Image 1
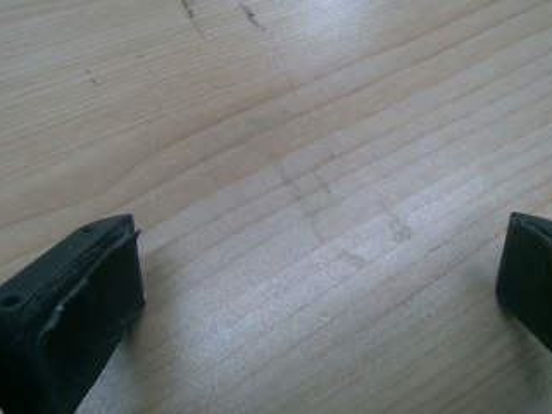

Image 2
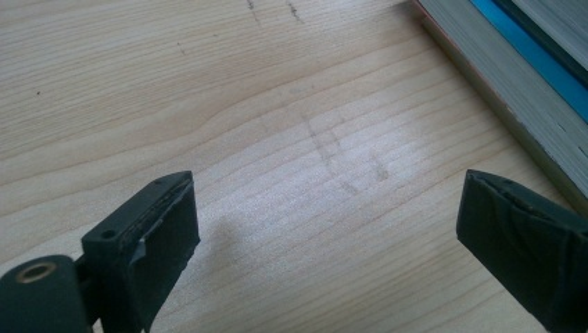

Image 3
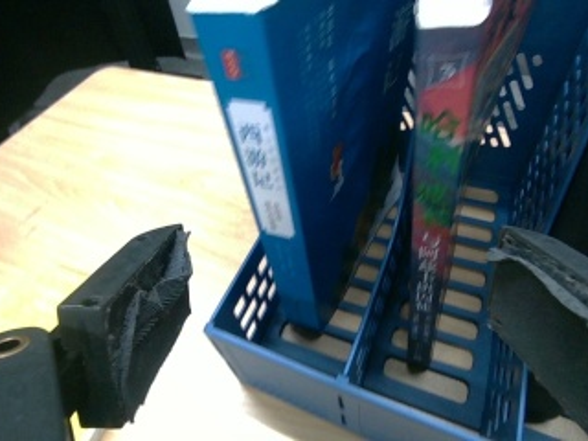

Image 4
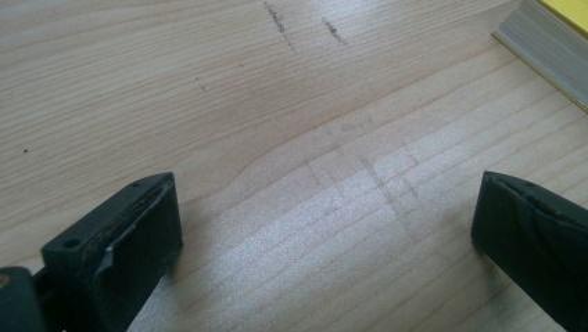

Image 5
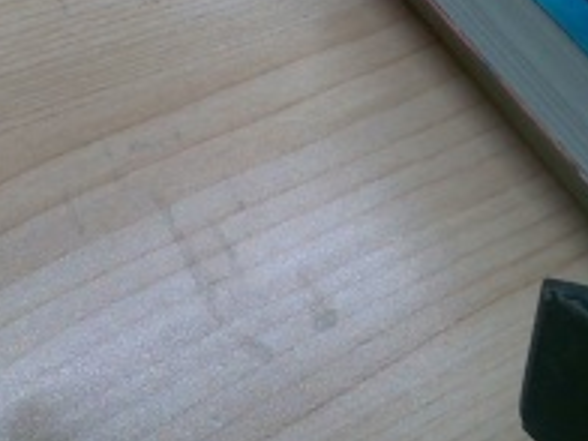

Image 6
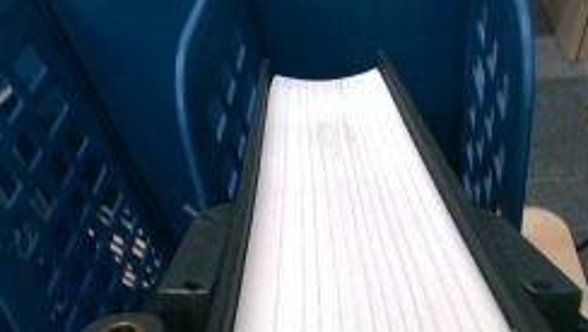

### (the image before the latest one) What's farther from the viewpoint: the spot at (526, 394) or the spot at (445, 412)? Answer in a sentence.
Checking the spot at (526, 394) against the spot at (445, 412), the farther from the camera turns out to be the spot at (445, 412).

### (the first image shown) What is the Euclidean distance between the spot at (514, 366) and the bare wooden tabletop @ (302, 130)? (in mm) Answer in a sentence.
Going straight from the spot at (514, 366) to the bare wooden tabletop @ (302, 130) covers 86 millimeters.

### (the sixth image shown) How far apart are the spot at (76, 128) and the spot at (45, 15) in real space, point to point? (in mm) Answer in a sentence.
Going straight from the spot at (76, 128) to the spot at (45, 15) covers 46 millimeters.

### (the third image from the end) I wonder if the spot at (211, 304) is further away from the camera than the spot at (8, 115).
Nope.

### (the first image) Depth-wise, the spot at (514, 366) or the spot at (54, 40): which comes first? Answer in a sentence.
Of the spot at (54, 40) and the spot at (514, 366), the one nearer the lens is the spot at (514, 366).

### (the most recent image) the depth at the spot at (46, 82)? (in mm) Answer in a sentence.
From where the picture was taken, the spot at (46, 82) is about 208 millimeters away.

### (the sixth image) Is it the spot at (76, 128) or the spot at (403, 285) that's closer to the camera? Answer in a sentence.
For the spot at (76, 128) versus the spot at (403, 285), closer to the camera is the spot at (403, 285).

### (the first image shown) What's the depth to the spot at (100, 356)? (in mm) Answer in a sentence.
The range from the camera to the spot at (100, 356) is 73 millimeters.

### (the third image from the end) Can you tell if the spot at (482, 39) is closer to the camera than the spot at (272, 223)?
Nope.

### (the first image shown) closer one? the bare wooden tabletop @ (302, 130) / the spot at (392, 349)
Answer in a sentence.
Of the spot at (392, 349) and the bare wooden tabletop @ (302, 130), the one nearer the lens is the spot at (392, 349).

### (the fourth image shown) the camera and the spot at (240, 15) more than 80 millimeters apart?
Yep.

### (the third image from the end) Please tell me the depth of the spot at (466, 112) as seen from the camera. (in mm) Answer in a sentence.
The spot at (466, 112) sits 117 millimeters from the camera.

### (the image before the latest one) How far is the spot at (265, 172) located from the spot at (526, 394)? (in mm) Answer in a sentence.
The distance of the spot at (265, 172) from the spot at (526, 394) is about 77 millimeters.

